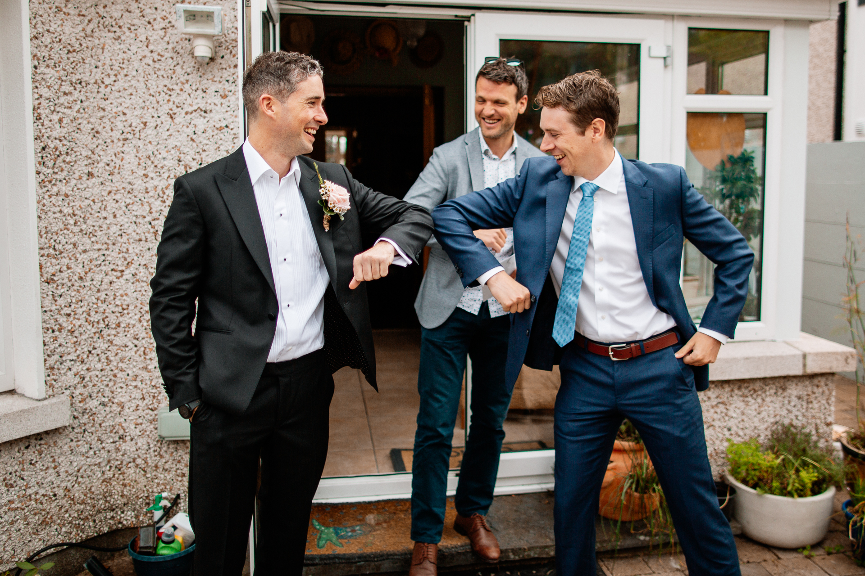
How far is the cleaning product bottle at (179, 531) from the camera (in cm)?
290.4
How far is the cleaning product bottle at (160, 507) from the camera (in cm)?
292.2
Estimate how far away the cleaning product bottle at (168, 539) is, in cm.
280.5
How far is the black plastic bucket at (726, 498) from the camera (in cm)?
357.6
